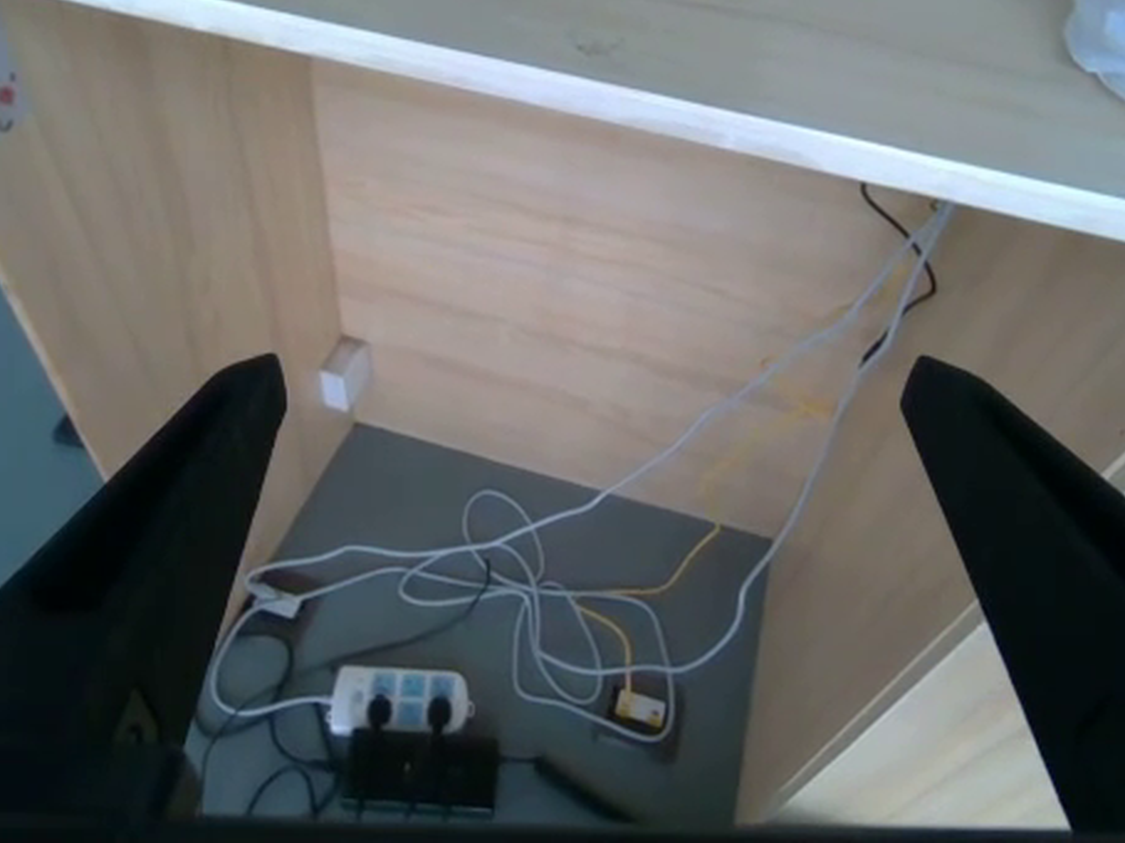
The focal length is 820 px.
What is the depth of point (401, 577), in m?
1.17
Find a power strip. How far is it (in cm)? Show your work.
Pixel: (399, 693)
Opposite edges: (328, 706), (468, 693)
Span in pixels = √((468 − 328)² + (706 − 693)²) = 141 px
Physical span ≈ 17.7 cm
Distance from the camera = focal length × physical span ÷ span in pixels = 820 × 17.7 ÷ 141 = 102.9 cm
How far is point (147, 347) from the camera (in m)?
0.77
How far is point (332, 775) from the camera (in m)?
1.00
